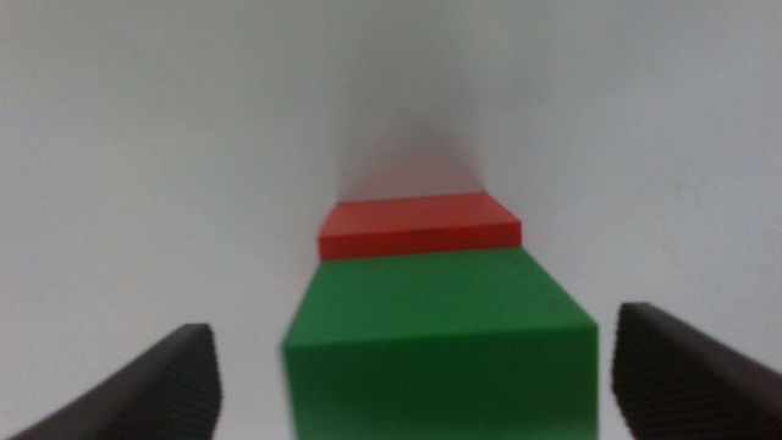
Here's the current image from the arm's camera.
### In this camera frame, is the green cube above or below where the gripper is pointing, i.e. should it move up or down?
In image space, the end effector points at the green cube after moving up.

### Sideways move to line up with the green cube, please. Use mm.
Seen from the wrist camera, the green cube is offset from the fingertips by 4 millimetres right.

